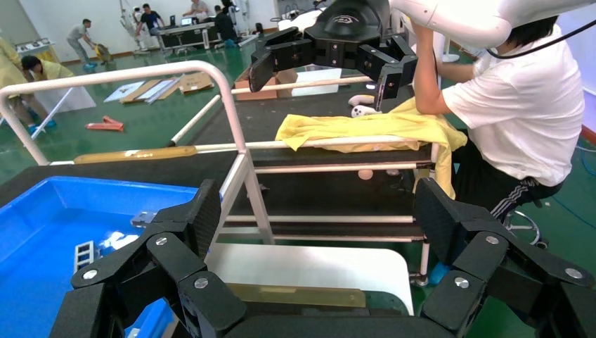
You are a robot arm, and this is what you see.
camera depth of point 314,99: 1591 millimeters
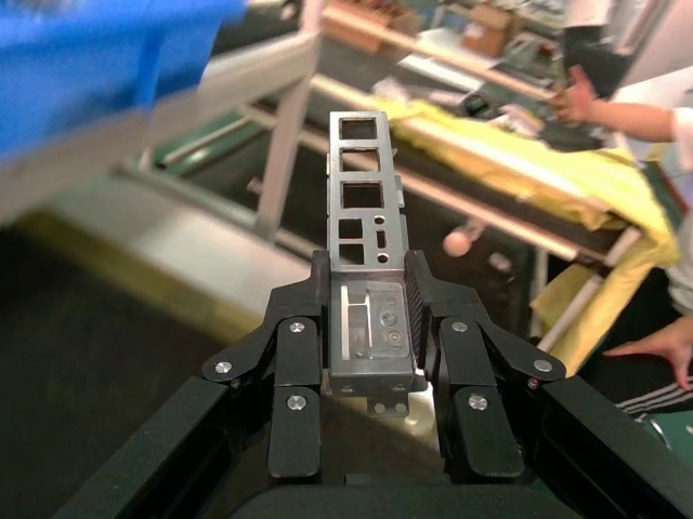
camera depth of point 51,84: 208 millimeters
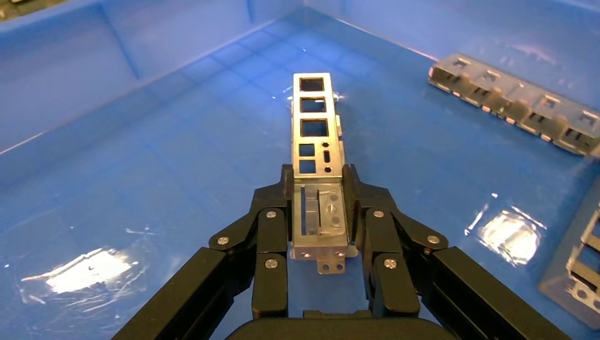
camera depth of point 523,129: 198 millimeters
